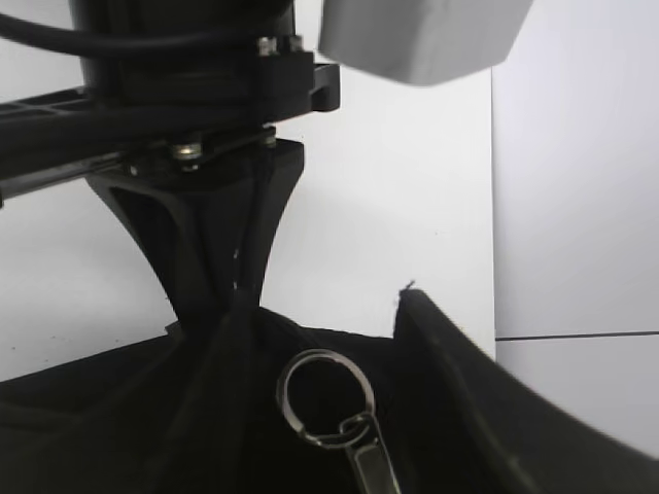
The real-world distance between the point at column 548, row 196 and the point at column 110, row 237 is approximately 37.2cm.
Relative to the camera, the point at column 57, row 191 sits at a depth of 25.9cm.
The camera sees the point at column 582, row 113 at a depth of 46.1cm.
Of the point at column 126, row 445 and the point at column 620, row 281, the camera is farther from the point at column 620, row 281.
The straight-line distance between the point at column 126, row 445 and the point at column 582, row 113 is 48.9cm.
